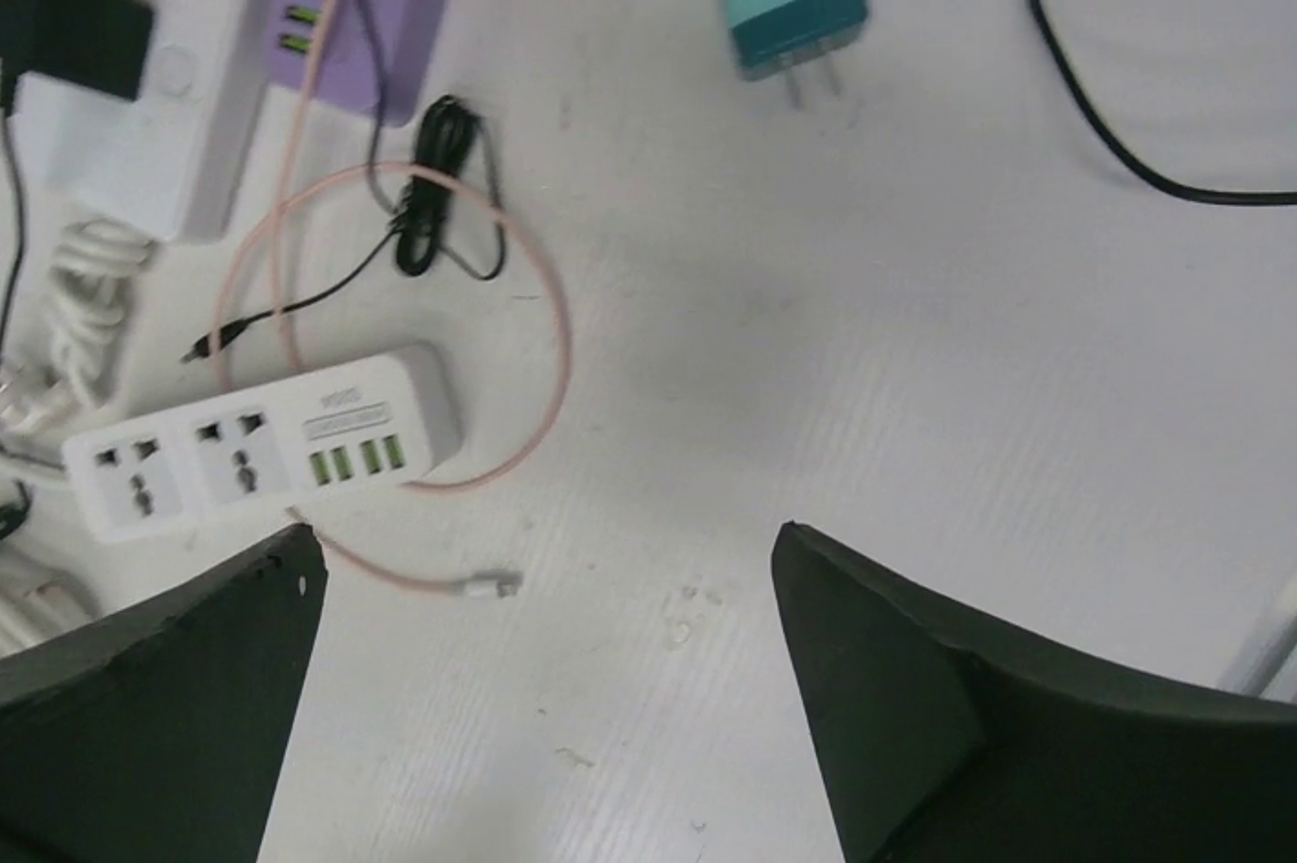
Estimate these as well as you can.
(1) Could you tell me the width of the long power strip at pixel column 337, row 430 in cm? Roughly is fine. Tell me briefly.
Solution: Probably around 5 cm.
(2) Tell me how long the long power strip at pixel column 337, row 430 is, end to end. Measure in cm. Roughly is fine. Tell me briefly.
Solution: 16 cm or so.
